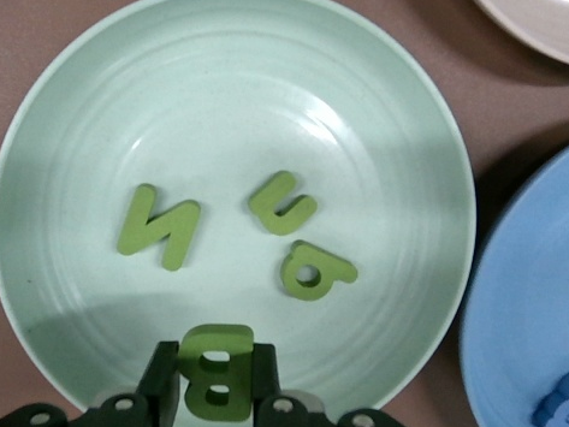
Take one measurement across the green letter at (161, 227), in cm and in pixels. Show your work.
Real span ≈ 2.9 cm
Endpoints: (127, 216), (191, 238)
Apparent span = √((191 − 127)² + (238 − 216)²) = 68 px
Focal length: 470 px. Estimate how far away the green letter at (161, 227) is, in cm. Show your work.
Distance from the camera = focal length × real span ÷ apparent span = 470 × 2.9 ÷ 68 = 20.0 cm
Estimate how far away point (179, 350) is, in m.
0.147
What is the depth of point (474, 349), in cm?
21.3
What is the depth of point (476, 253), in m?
0.221
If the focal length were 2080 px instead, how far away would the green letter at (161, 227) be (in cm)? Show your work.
Distance from the camera = focal length × real span ÷ apparent span = 2080 × 2.9 ÷ 68 = 88.7 cm
